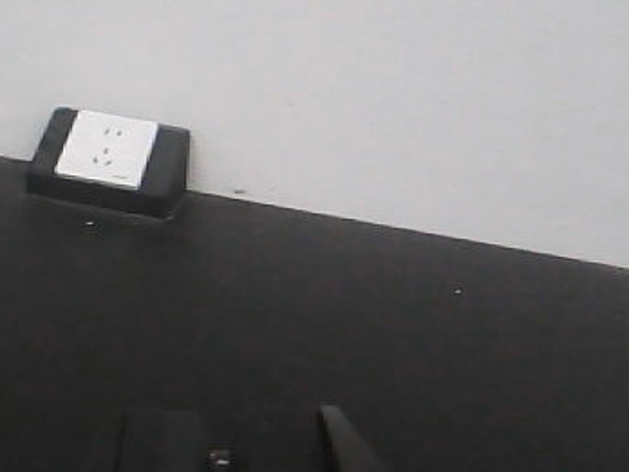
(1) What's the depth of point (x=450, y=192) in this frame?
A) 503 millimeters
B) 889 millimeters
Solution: B
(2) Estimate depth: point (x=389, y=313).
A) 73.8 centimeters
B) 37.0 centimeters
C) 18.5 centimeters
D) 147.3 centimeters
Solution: A
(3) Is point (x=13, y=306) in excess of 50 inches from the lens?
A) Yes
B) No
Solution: B
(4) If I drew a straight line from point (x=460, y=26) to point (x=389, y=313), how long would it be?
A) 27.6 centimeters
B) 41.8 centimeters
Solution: A
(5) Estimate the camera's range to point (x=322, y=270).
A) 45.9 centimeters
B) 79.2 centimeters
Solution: B
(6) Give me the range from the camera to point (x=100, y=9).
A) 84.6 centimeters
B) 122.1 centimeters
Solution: A
